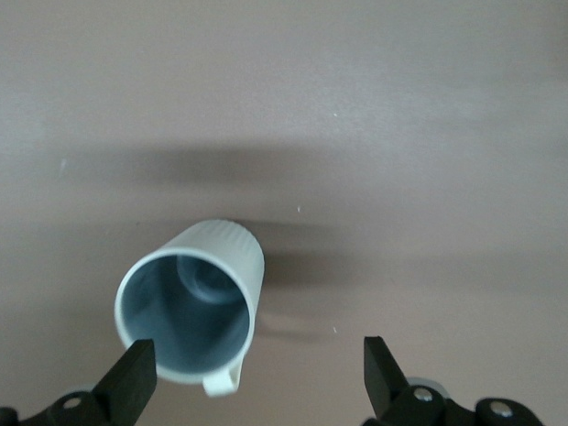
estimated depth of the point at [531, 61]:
264 mm.
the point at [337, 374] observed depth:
323 mm.
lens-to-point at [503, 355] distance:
312 mm.
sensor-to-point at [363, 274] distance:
303 mm.
